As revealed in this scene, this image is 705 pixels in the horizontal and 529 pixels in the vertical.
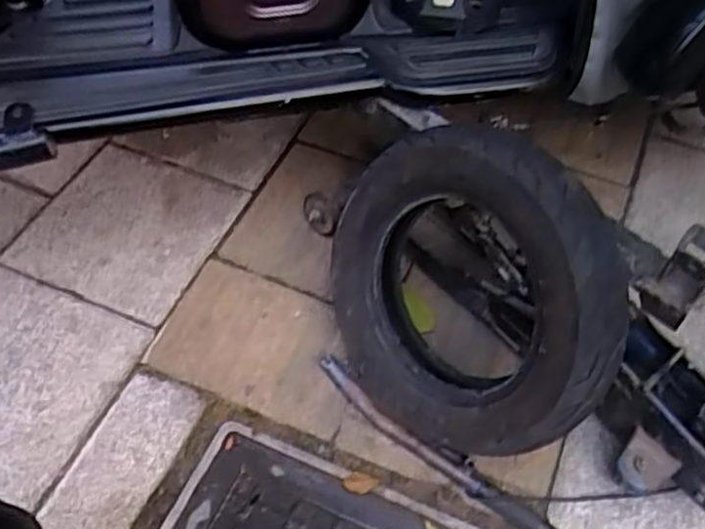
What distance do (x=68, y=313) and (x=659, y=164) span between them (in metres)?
0.859

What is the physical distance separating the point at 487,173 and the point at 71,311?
1.785ft

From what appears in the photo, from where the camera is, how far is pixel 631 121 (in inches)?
42.83

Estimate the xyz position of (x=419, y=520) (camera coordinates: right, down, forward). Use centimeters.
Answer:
(7.3, 27.6, 75.5)

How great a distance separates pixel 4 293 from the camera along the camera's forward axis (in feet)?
2.906

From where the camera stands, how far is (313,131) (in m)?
1.039

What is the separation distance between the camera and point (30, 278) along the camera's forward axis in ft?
2.952

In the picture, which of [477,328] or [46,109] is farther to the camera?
[477,328]

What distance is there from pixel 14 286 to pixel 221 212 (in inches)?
10.95

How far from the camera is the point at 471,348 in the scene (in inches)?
34.16

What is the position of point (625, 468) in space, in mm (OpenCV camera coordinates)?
(284, 212, 722)

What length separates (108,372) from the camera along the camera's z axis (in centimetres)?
83.3

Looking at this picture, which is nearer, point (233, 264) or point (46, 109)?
point (46, 109)

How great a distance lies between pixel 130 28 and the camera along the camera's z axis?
0.806 m

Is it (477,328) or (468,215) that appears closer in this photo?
(468,215)

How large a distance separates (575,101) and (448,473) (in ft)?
1.531

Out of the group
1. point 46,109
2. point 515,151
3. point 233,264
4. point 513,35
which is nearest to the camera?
point 515,151

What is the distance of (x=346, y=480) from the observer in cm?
77.7

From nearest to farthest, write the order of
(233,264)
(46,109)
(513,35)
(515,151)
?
(515,151) < (46,109) < (513,35) < (233,264)

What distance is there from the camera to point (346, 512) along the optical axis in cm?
75.7

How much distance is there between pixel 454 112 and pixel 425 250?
0.563 ft

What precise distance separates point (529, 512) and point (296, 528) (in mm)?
248

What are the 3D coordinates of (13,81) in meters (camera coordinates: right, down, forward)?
(-0.362, -0.195, 0.758)
